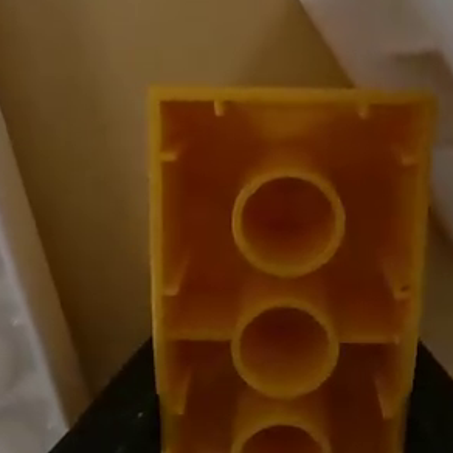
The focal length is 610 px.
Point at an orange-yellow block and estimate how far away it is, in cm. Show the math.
Position in the image: (292, 193)
Opposite edges: (152, 304), (419, 304)
Apparent span = 419 - 152 = 267 px
Actual span ≈ 3.3 cm
Depth = focal length * actual span / apparent span = 610 * 3.3 / 267 = 7.5 cm
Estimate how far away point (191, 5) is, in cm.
8.9
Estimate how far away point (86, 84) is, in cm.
9.1
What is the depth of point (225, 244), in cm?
8.2
